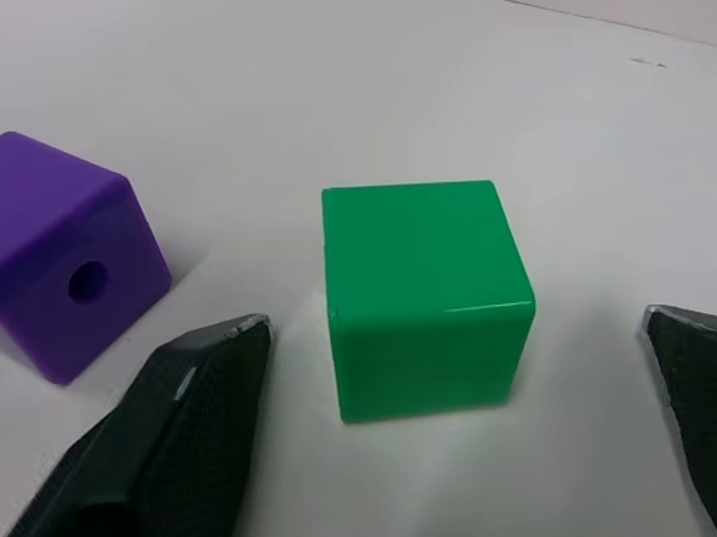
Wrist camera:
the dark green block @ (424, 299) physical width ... 3.0 centimetres
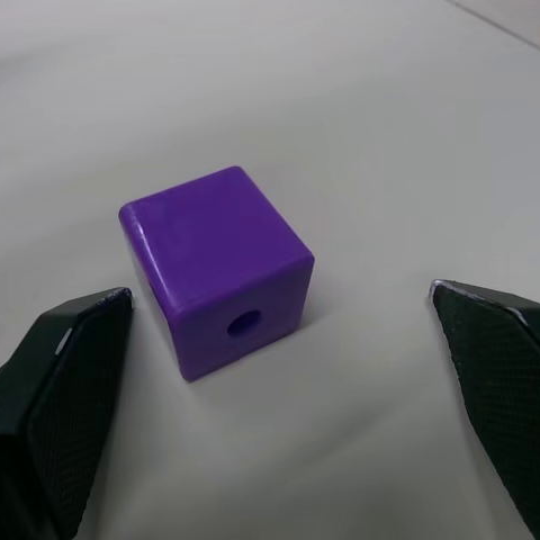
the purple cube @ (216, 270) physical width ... 3.0 centimetres
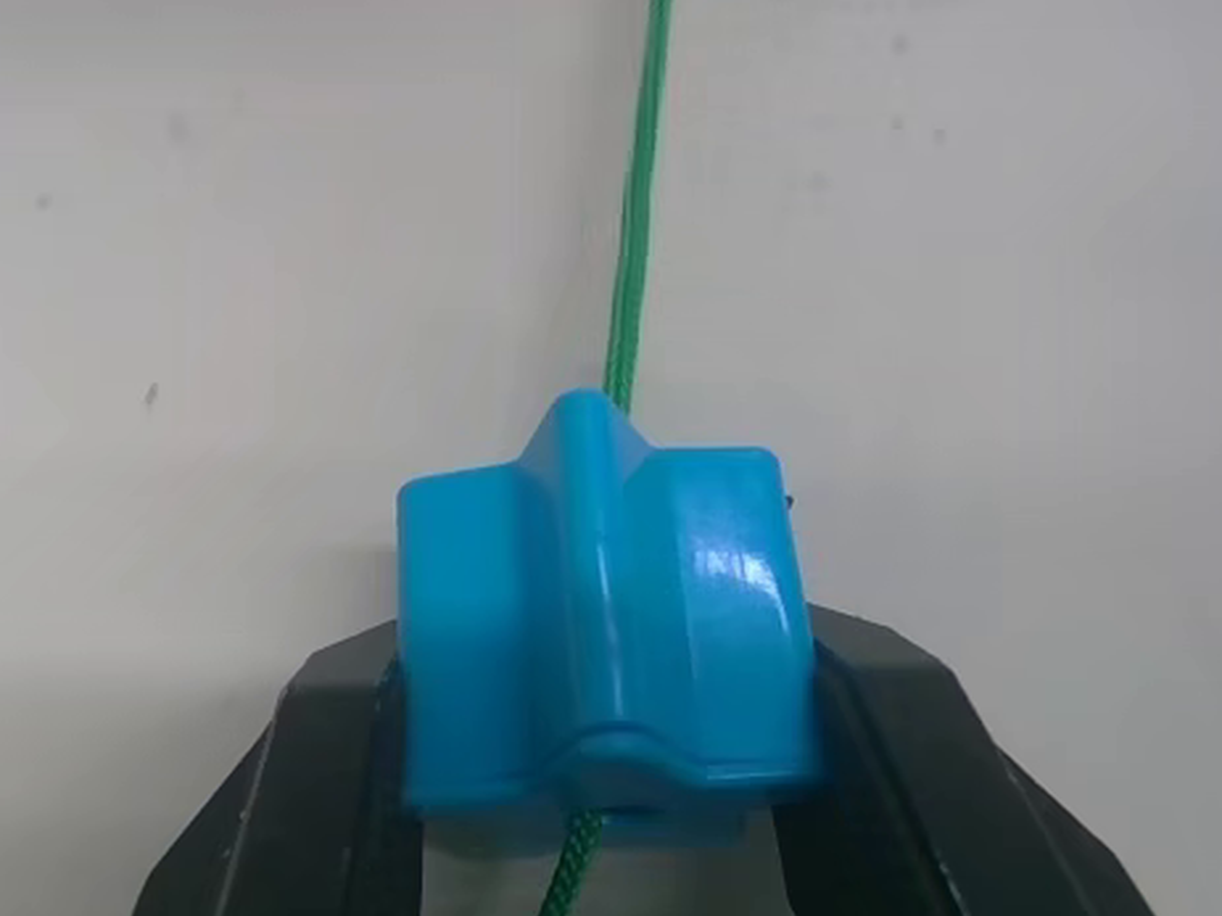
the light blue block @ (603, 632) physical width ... 3.2 centimetres
